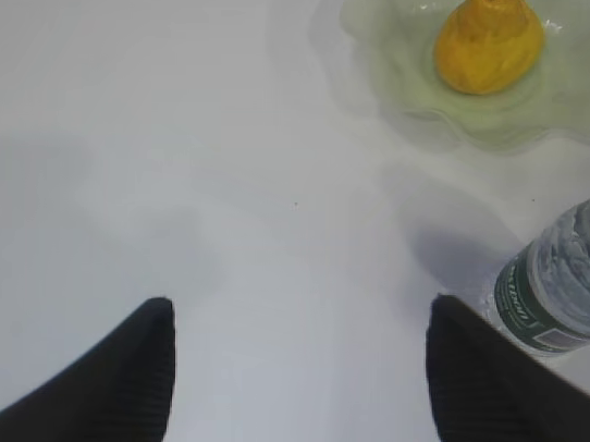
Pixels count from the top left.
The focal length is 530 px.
* **lens-to-spot at (479, 138) distance:** 0.385 m
* **nearer of the spot at (422, 420) and the spot at (149, 63):** the spot at (422, 420)
* **camera depth of the spot at (113, 72):** 0.422 m
* **spatial distance the spot at (422, 420) to the spot at (214, 28):** 0.329 m
* **the spot at (343, 20) observed depth:** 0.382 m
* **the spot at (484, 151) / the spot at (113, 72) distance:** 0.292 m
* **the spot at (479, 138) ↔ the spot at (343, 20) distance:** 0.130 m
